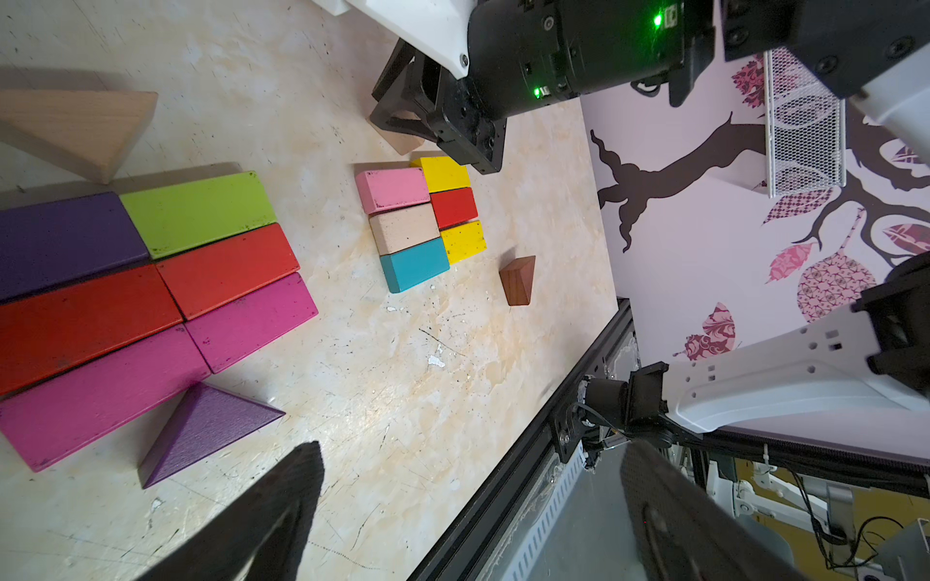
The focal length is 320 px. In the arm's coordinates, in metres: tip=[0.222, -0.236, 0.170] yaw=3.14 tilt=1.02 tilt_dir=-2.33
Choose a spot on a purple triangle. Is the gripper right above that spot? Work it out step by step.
Purple triangle: at (218, 416)
Spot straight below the gripper: (276, 403)
Offset right in the image ≈ -0.036 m
Offset up in the image ≈ 0.001 m
Image right, in the arm's axes = (cos(yaw), sin(yaw)) = (cos(3.14), sin(3.14)) = (-1.000, 0.002)
Image up, in the arm's axes = (-sin(yaw), cos(yaw)) = (-0.002, -1.000)
Move = offset right · image right + offset up · image up = -0.036 · (-1.000, 0.002) + 0.001 · (-0.002, -1.000) = (0.036, -0.001) m
Target = tip + move = (0.222, -0.236) + (0.036, -0.001) = (0.258, -0.237) m
Length of the move = √(0.036² + (-0.001)²) = 0.036 m
Lined up (within 0.02 m)? 0.036 ≥ 0.02, so no
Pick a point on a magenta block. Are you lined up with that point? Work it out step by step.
Magenta block: at (247, 323)
Spot straight below the gripper: (276, 403)
Offset right in the image ≈ -0.025 m
Offset up in the image ≈ 0.044 m
Image right, in the arm's axes = (cos(yaw), sin(yaw)) = (cos(3.14), sin(3.14)) = (-1.000, 0.002)
Image up, in the arm's axes = (-sin(yaw), cos(yaw)) = (-0.002, -1.000)
Move = offset right · image right + offset up · image up = -0.025 · (-1.000, 0.002) + 0.044 · (-0.002, -1.000) = (0.025, -0.044) m
Target = tip + move = (0.222, -0.236) + (0.025, -0.044) = (0.247, -0.280) m
Length of the move = √(0.025² + (-0.044)²) = 0.051 m
Lined up (within 0.02 m)? 0.051 ≥ 0.02, so no
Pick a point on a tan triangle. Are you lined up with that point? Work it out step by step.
Tan triangle: at (108, 114)
Spot straight below the gripper: (276, 403)
Offset right in the image ≈ -0.088 m
Offset up in the image ≈ 0.122 m
Image right, in the arm's axes = (cos(yaw), sin(yaw)) = (cos(3.14), sin(3.14)) = (-1.000, 0.002)
Image up, in the arm's axes = (-sin(yaw), cos(yaw)) = (-0.002, -1.000)
Move = offset right · image right + offset up · image up = -0.088 · (-1.000, 0.002) + 0.122 · (-0.002, -1.000) = (0.088, -0.122) m
Target = tip + move = (0.222, -0.236) + (0.088, -0.122) = (0.310, -0.358) m
Length of the move = √(0.088² + (-0.122)²) = 0.150 m
Lined up (within 0.02 m)? 0.150 ≥ 0.02, so no
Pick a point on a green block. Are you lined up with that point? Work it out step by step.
Green block: at (182, 216)
Spot straight below the gripper: (276, 403)
Offset right in the image ≈ -0.059 m
Offset up in the image ≈ 0.092 m
Image right, in the arm's axes = (cos(yaw), sin(yaw)) = (cos(3.14), sin(3.14)) = (-1.000, 0.002)
Image up, in the arm's axes = (-sin(yaw), cos(yaw)) = (-0.002, -1.000)
Move = offset right · image right + offset up · image up = -0.059 · (-1.000, 0.002) + 0.092 · (-0.002, -1.000) = (0.059, -0.092) m
Target = tip + move = (0.222, -0.236) + (0.059, -0.092) = (0.281, -0.328) m
Length of the move = √(0.059² + (-0.092)²) = 0.109 m
Lined up (within 0.02 m)? 0.109 ≥ 0.02, so no
